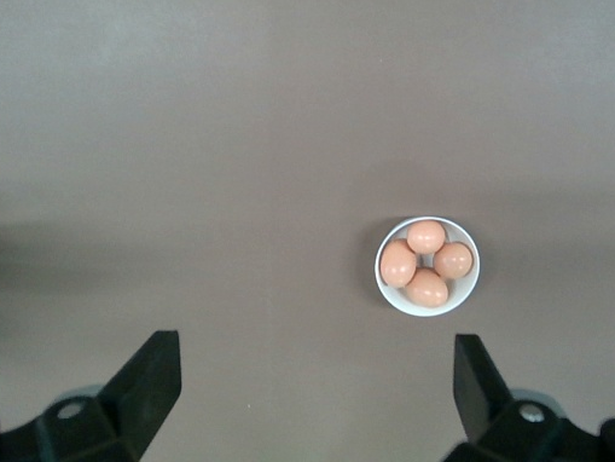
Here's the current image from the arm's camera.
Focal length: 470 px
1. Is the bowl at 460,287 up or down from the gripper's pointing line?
down
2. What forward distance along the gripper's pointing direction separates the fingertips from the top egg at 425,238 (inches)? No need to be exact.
14
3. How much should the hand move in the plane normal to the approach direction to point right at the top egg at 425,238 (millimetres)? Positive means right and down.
[95, 52]
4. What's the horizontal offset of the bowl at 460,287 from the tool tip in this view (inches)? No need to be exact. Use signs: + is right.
6
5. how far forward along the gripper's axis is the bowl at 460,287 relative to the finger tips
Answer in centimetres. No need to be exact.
37
